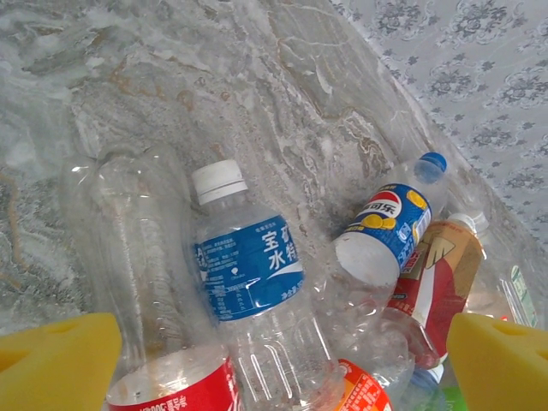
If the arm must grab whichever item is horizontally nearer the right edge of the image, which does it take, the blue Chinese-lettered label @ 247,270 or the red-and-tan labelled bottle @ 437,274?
the red-and-tan labelled bottle
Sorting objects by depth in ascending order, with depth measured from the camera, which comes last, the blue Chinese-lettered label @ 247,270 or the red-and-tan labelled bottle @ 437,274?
the red-and-tan labelled bottle
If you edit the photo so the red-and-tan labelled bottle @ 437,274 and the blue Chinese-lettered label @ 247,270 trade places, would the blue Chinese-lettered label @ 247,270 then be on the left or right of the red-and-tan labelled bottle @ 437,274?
right
